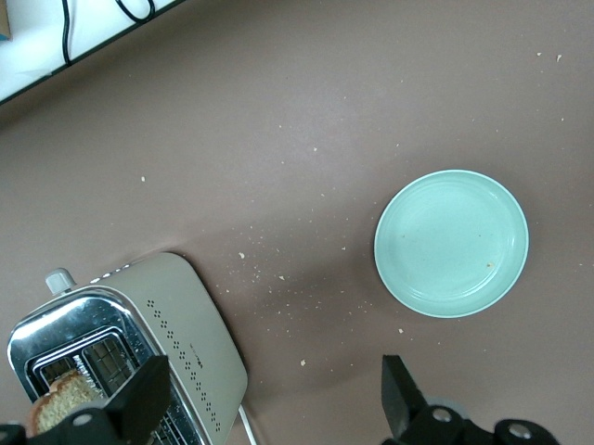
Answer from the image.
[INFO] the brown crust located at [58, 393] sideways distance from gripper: 22.9 cm to the left
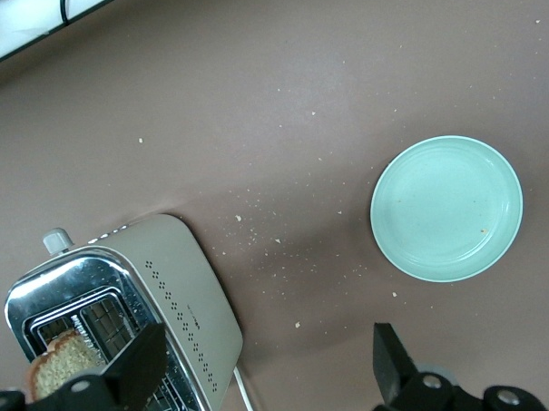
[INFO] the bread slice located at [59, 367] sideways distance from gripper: 21.8 cm to the left
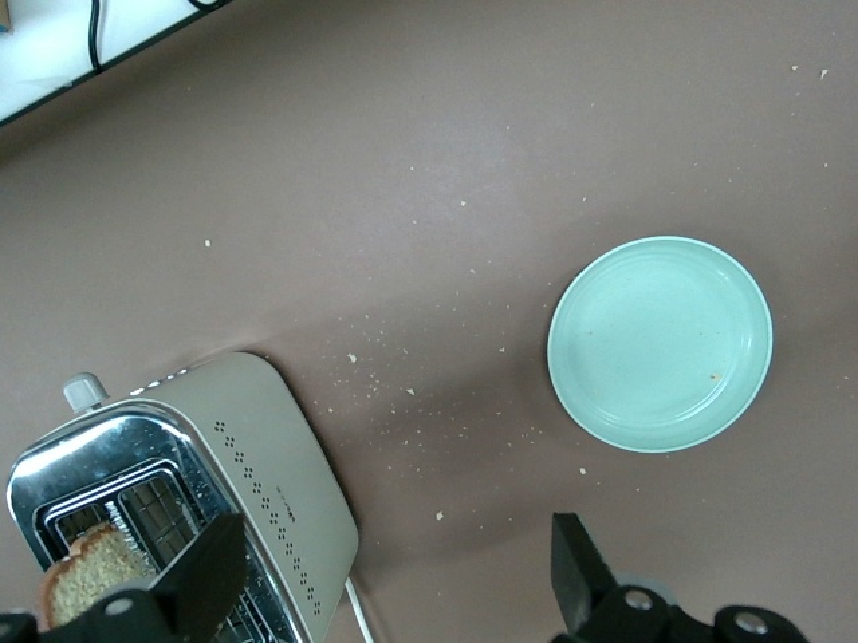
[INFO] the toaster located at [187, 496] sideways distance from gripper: 15.4 cm to the left
